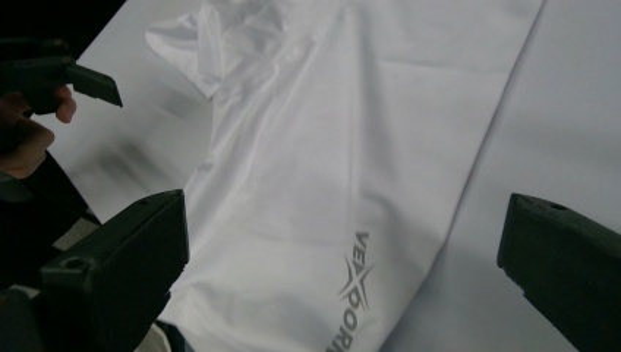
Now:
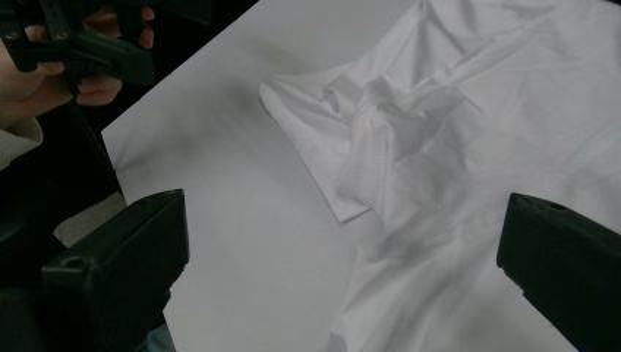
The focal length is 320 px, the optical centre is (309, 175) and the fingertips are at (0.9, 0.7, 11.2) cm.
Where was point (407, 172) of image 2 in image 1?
[232, 37]
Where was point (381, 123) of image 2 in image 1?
[210, 10]
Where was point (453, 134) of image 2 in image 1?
[272, 11]
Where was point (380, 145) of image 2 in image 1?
[213, 24]
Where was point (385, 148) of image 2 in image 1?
[216, 26]
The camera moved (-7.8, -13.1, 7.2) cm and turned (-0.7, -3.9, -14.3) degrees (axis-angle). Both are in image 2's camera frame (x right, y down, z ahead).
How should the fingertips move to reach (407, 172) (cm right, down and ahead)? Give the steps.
Same point in image 1: (232, 37)
Lens distortion: small
Without the rotation = (232, 37) rotated by (0.7, 3.9, 14.3) degrees = (291, 22)
Shift in y = 22 - 172 = -150 px
Pixels from centre = 22 - 175 = -153 px
Depth = (focal length * move down - pixels from centre * move ahead) / shift = (320 * (-13.1) - (-153) * 7.2) / (-150) = (-4192 - (-1101.6)) / (-150) = -3090.4 / (-150) = 20.6 cm
Right of the camera = (x - centre x) * depth / focal length = (407 - 309) * 20.6 / 320 = 6.3 cm
Down from the camera = (y - centre y) * depth / focal length = (172 - 175) * 20.6 / 320 = -0.2 cm
From the fingertips = (right, down, depth) - fingertips = (6.3, -0.2, 20.6) - (0.9, 0.7, 11.2) = (5.4, -0.9, 9.4) cm
Would closing now pinch that exact spot? no
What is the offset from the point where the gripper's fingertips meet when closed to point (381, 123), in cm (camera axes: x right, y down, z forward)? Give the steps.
Same point in image 1: (210, 10)
Lens distortion: small
Without the rotation = (210, 10) rotated by (0.7, 3.9, 14.3) degrees = (276, -9)
Shift in y = -9 - 123 = -132 px
Pixels from centre = -9 - 175 = -184 px
Depth = (focal length * move down - pixels from centre * move ahead) / shift = (320 * (-13.1) - (-184) * 7.2) / (-132) = (-4192 - (-1324.8)) / (-132) = -2867.2 / (-132) = 21.7 cm
Right of the camera = (x - centre x) * depth / focal length = (381 - 309) * 21.7 / 320 = 4.9 cm
Down from the camera = (y - centre y) * depth / focal length = (123 - 175) * 21.7 / 320 = -3.5 cm
From the fingertips = (right, down, depth) - fingertips = (4.9, -3.5, 21.7) - (0.9, 0.7, 11.2) = (4.0, -4.2, 10.5) cm
Would closing now pinch that exact spot? no
